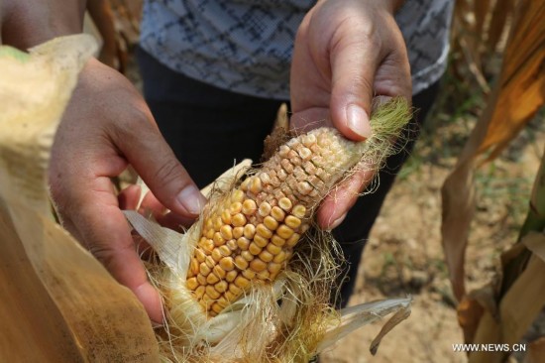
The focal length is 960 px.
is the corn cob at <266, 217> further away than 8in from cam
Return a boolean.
True

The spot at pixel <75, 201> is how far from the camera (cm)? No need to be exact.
44cm

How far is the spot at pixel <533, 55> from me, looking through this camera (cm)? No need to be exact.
64cm

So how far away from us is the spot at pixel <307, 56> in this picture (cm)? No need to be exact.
53cm

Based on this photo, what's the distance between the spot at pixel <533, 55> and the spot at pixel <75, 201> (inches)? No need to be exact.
14in

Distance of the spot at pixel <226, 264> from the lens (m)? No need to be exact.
0.47m

